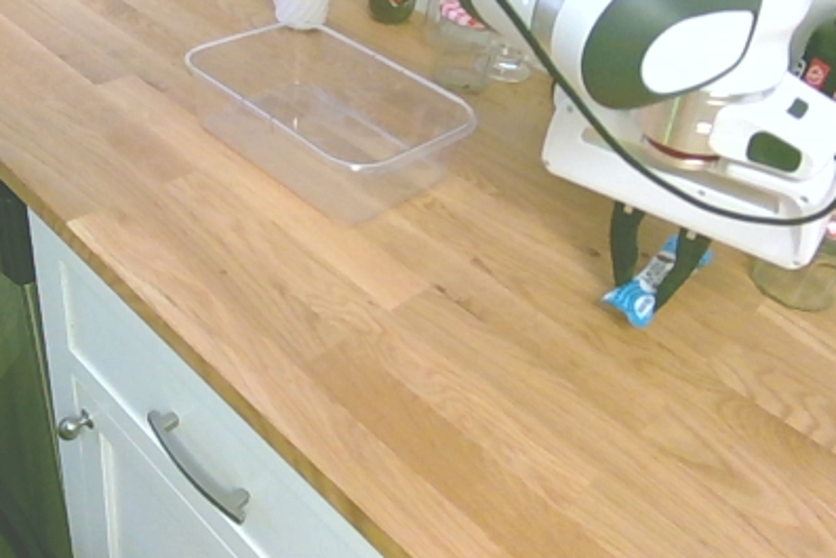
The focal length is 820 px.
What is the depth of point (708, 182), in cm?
55.4
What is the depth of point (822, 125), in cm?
49.6
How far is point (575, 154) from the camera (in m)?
0.616
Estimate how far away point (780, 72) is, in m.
0.491
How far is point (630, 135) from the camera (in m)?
0.578
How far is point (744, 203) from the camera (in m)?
0.543
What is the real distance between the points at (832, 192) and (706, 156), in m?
0.074
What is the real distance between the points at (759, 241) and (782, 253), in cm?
1.6
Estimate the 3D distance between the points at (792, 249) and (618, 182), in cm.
12.1
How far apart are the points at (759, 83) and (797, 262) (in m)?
0.132
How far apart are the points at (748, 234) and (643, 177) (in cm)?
7.7
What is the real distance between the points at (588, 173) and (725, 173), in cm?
9.8
